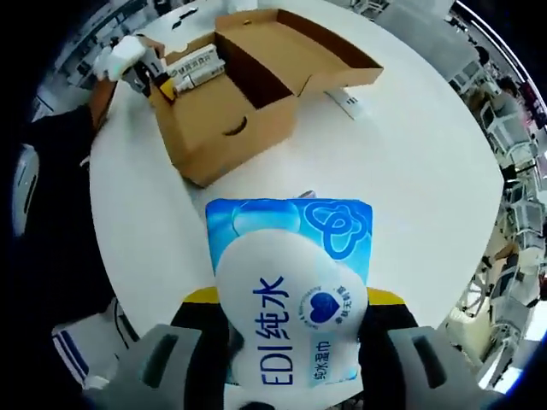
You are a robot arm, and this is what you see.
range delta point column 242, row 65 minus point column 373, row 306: 14.5cm
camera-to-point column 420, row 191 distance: 25.6cm
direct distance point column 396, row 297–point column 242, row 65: 34.9cm
